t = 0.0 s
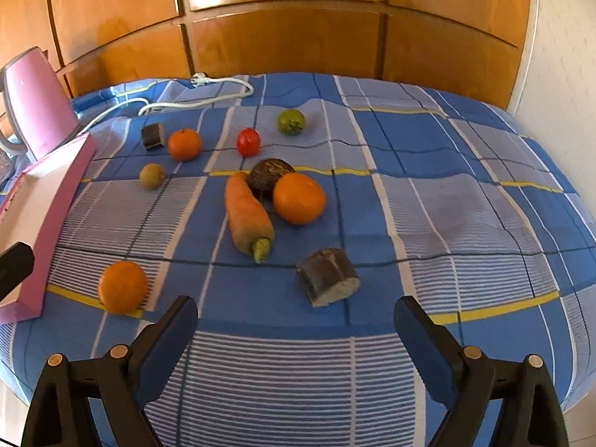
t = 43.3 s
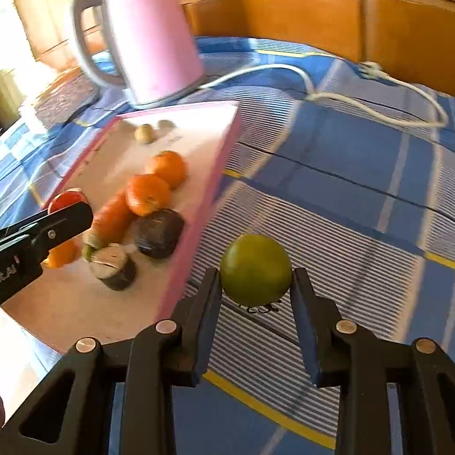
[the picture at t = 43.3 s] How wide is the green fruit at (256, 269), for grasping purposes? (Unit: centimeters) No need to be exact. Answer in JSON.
{"result_cm": 3}
